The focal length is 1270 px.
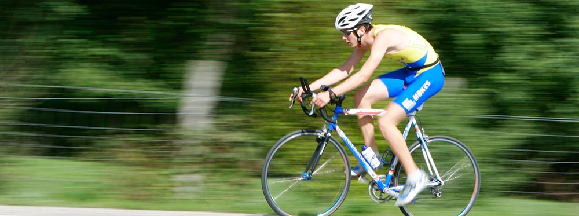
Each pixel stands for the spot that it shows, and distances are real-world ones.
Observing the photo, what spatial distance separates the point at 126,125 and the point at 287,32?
6.08 ft

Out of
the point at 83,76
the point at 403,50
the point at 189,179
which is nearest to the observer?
the point at 403,50

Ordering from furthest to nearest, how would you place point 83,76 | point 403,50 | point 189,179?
point 83,76
point 189,179
point 403,50

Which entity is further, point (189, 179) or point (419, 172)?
point (189, 179)

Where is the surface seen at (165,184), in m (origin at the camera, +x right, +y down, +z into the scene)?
(-1.15, 0.71, 11.82)

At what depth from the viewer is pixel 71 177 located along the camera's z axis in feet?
39.7

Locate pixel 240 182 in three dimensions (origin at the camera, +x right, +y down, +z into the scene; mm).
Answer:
(-466, 712, 12102)

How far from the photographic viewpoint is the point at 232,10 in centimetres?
1345

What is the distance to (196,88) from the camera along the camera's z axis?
13344mm

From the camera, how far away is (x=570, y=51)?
41.6 ft

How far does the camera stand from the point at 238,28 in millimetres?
13500

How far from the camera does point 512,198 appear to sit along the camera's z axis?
39.1 ft

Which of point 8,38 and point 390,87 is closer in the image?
point 390,87

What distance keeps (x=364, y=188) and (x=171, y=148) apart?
73.9 inches

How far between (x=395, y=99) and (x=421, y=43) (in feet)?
1.54

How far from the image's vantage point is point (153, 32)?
14648 millimetres

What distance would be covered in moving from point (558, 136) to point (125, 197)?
14.3ft

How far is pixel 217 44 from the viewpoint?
1367cm

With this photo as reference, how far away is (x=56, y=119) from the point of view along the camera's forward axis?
1305 cm

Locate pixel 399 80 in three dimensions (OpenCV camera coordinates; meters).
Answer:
(0.85, -0.21, 9.80)

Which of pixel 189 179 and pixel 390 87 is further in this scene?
pixel 189 179

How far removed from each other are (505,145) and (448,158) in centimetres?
225

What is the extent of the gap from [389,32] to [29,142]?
16.1ft
